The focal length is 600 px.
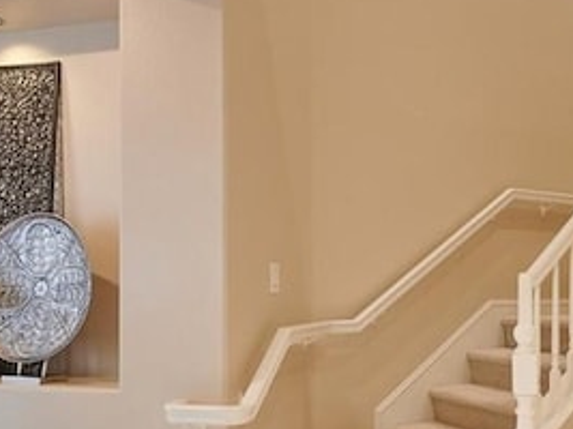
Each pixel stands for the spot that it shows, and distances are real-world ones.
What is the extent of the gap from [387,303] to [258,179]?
938 millimetres

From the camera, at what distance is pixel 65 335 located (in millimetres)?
2694

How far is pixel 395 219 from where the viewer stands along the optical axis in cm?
340

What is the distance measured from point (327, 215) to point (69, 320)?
131cm

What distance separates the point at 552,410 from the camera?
219 cm

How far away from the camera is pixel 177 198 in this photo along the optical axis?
248 centimetres

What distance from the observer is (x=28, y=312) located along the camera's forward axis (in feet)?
9.19

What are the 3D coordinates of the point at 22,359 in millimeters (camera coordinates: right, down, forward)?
(-1064, 624, 2760)

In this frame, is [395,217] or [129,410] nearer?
[129,410]

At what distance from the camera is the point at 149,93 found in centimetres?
258

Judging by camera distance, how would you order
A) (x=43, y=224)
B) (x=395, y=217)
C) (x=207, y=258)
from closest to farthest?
(x=207, y=258) < (x=43, y=224) < (x=395, y=217)

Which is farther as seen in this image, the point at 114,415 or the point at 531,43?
the point at 531,43

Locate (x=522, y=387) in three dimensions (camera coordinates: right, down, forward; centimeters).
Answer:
(80, 59, 190)

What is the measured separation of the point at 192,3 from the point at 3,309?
1511mm

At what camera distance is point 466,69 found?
3.68 meters

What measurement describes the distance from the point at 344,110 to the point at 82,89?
1.25m

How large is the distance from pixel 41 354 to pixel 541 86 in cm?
325

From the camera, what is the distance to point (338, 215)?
3.28 metres

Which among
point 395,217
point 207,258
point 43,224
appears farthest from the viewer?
point 395,217

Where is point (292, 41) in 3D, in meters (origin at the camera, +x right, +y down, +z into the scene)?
(0.07, -0.82, 3.11)

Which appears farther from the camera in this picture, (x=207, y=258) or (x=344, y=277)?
(x=344, y=277)

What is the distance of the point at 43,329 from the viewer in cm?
275

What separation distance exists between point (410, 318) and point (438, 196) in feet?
2.45
